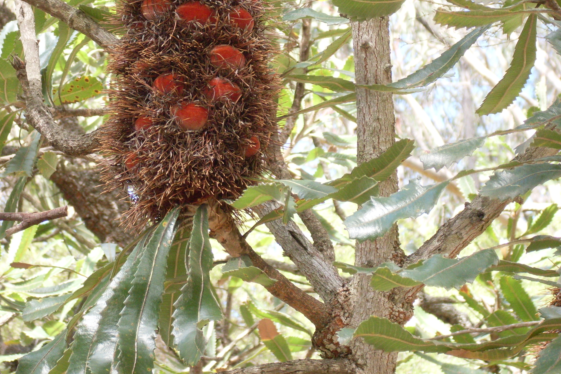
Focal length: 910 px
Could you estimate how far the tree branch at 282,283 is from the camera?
47.1 centimeters
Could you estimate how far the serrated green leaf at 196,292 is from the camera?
42.7 centimeters
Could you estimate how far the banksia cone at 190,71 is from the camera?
45.5 centimeters
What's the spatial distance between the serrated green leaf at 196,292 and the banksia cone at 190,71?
10.8 centimeters
